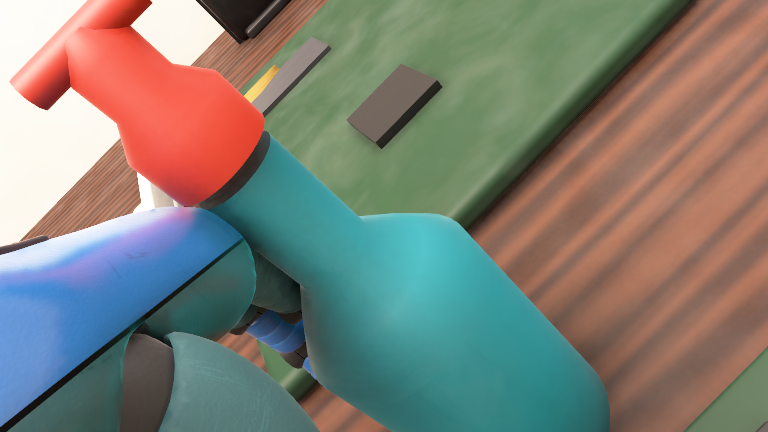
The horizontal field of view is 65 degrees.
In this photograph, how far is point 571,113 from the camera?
27.9cm

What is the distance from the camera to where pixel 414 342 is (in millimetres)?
140

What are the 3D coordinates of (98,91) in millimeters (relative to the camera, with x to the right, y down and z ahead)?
(-52, -23, 110)

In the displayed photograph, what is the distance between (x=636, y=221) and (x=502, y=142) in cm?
7.6

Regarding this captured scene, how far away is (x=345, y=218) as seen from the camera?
14.1 centimetres

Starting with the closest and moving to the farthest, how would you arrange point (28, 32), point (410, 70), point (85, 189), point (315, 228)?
point (315, 228), point (410, 70), point (85, 189), point (28, 32)

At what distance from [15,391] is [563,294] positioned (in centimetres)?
20.1

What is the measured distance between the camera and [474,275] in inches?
5.81

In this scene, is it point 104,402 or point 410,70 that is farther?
point 410,70

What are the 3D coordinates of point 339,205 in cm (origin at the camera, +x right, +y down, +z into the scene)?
(-1.0, -0.2, 14.2)

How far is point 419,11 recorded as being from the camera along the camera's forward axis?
1.427 feet

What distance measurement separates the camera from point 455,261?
0.487ft

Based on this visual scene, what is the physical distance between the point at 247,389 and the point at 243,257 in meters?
0.043

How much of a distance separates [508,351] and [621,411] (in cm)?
6.3

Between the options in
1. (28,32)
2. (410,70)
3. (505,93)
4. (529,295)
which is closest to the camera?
(529,295)

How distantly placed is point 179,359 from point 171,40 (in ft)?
3.827

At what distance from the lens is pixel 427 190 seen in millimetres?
298

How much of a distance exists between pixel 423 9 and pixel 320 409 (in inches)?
11.33

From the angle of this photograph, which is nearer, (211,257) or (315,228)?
(211,257)

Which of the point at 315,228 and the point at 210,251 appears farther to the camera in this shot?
the point at 315,228

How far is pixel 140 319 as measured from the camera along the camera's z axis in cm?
8.5

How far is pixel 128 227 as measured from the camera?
0.342 ft

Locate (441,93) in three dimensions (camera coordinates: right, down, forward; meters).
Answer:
(0.033, -0.070, 0.346)
